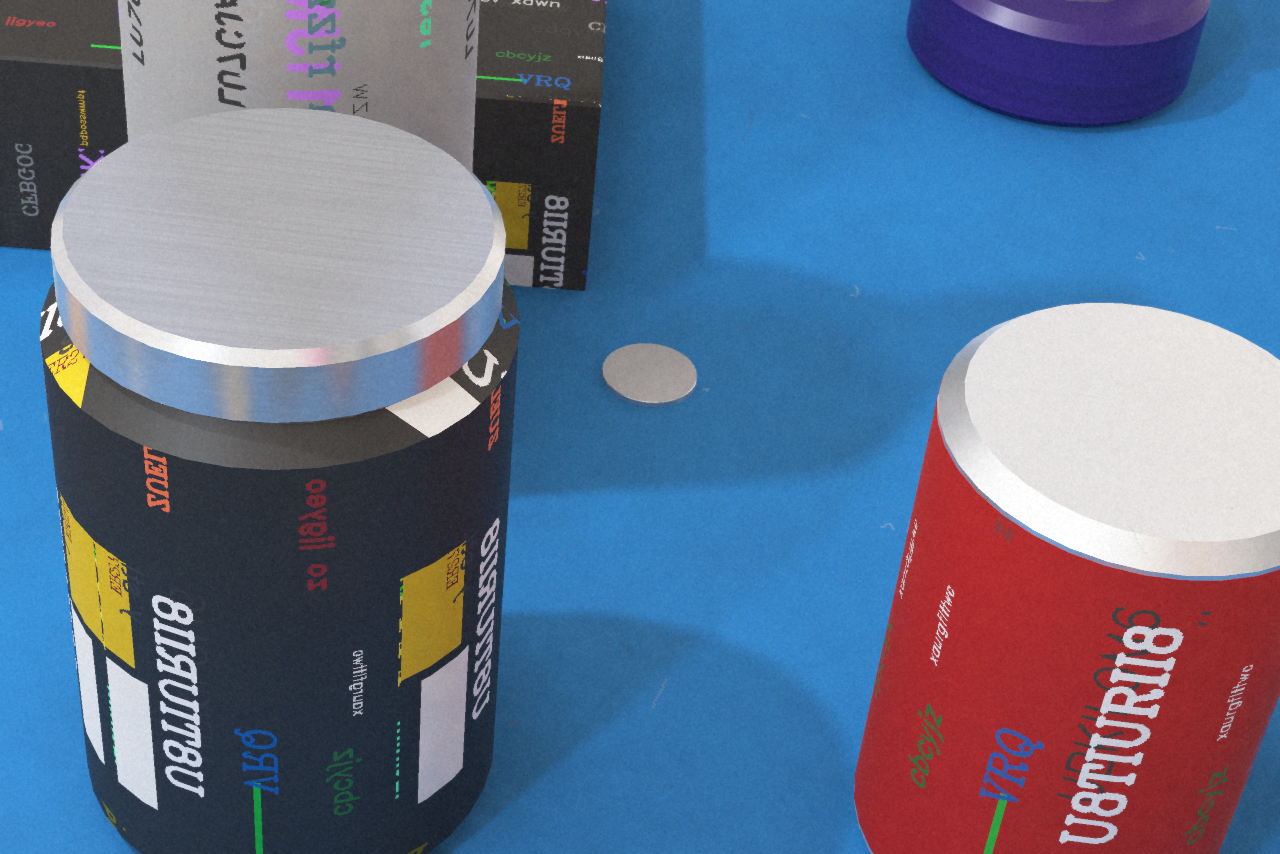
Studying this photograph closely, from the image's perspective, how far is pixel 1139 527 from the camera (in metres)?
0.360

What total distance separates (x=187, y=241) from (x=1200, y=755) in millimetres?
198

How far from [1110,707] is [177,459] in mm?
163

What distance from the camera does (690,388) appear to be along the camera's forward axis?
21.79 inches

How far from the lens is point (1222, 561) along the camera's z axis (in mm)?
359

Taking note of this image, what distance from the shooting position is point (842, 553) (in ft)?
1.684

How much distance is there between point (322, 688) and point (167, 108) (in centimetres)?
13.8

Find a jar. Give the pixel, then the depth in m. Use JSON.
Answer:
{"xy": [283, 481], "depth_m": 0.350}

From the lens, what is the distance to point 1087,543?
14.17 inches

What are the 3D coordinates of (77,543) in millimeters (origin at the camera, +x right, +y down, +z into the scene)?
(-98, 20, 381)

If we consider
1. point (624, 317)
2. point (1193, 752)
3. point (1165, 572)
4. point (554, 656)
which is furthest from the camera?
point (624, 317)

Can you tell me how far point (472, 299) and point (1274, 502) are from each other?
0.454 ft

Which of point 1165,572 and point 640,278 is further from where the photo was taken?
point 640,278

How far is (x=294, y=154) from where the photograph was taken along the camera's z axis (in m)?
0.382

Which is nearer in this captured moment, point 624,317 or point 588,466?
point 588,466

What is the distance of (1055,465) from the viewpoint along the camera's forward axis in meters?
0.370

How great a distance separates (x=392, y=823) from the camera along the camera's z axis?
1.354 feet

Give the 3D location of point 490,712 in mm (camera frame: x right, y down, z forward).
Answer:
(-29, 56, 430)
